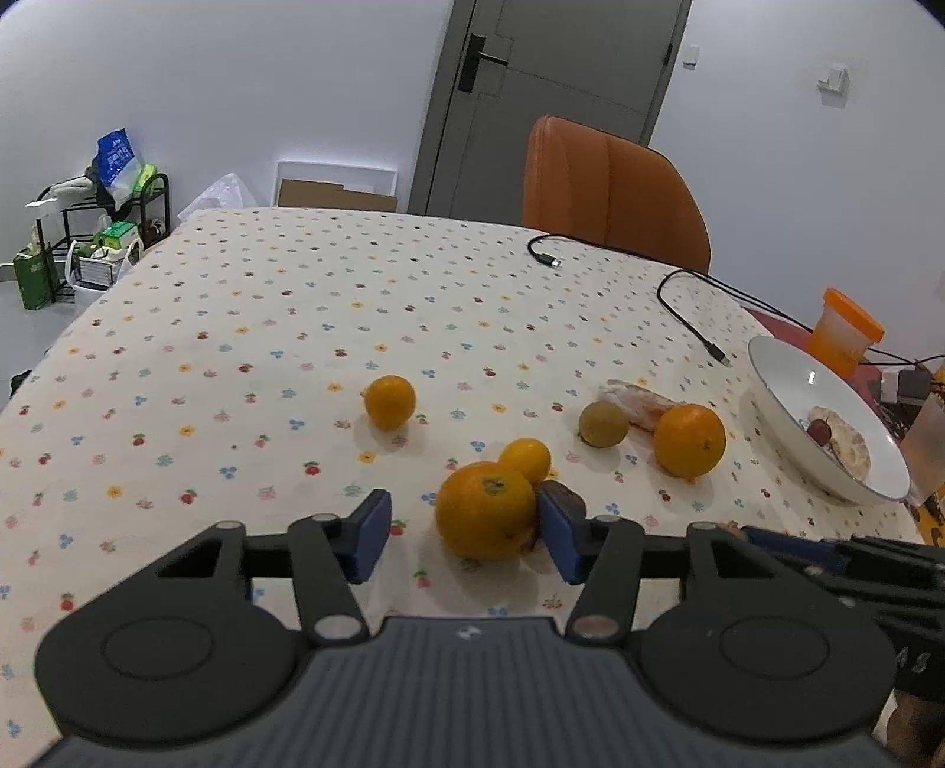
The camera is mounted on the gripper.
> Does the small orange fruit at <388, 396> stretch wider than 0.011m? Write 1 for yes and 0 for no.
1
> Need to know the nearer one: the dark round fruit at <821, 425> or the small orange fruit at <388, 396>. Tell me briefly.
The small orange fruit, I think.
